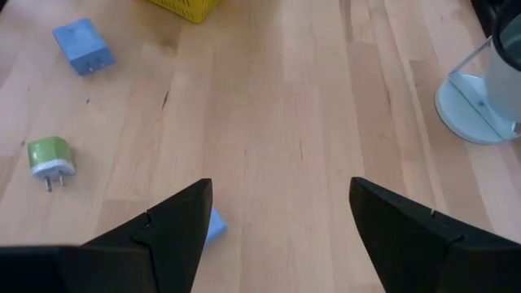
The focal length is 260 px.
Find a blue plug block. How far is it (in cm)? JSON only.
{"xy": [82, 44], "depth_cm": 30.3}
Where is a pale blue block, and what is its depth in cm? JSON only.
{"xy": [217, 225], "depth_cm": 24.1}
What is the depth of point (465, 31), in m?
0.421
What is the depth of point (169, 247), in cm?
6.7
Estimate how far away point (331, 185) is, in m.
0.295
